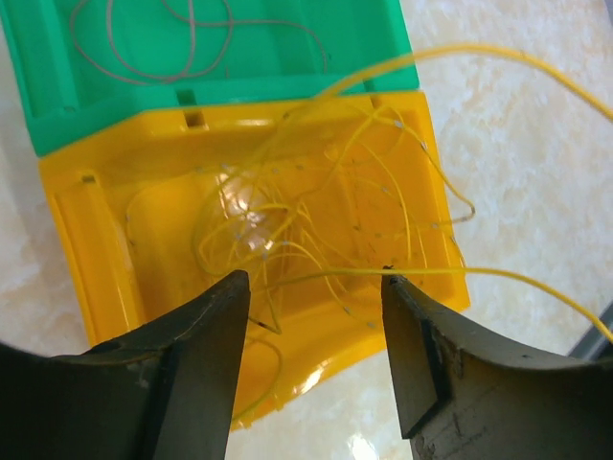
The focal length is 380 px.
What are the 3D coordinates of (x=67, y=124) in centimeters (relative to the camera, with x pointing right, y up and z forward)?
(-9.7, 4.2, 14.7)

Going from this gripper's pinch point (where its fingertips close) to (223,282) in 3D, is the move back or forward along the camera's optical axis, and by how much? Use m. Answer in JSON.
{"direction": "back", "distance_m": 0.020}

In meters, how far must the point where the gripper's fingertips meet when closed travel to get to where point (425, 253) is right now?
0.082

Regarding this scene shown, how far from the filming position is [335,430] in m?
0.245

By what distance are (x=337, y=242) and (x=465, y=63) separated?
0.219m

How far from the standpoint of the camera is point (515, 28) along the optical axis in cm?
38.2

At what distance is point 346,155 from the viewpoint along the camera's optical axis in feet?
0.773

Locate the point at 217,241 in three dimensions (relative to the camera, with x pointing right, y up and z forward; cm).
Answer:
(-5.4, -0.7, 21.6)

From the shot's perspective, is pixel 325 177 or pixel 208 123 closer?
pixel 208 123

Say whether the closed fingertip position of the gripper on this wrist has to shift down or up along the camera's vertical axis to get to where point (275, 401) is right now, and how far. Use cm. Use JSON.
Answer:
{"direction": "down", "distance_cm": 4.8}

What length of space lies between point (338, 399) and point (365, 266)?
9.0cm

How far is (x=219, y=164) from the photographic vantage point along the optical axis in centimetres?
20.6

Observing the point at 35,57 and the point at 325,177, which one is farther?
the point at 325,177

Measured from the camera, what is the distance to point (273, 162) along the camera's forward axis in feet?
0.773

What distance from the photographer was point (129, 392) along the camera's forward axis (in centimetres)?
5.6

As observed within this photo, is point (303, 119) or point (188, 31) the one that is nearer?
point (303, 119)

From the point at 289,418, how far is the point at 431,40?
0.317 metres

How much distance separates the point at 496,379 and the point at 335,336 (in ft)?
0.407

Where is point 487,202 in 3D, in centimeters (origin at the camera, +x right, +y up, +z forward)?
(15.8, 2.5, 33.5)

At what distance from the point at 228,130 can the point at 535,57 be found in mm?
395

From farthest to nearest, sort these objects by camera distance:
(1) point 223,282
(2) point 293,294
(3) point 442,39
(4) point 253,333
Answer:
(3) point 442,39
(2) point 293,294
(4) point 253,333
(1) point 223,282

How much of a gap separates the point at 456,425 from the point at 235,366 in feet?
0.246

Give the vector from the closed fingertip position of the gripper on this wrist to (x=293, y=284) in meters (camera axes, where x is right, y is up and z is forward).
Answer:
(-0.012, -0.015, 0.087)

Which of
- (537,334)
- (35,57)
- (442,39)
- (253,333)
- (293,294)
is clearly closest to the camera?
(35,57)

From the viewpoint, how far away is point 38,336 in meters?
0.176

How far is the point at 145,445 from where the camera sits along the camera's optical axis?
0.066 m

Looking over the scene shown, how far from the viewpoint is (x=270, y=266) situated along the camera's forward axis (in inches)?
9.06
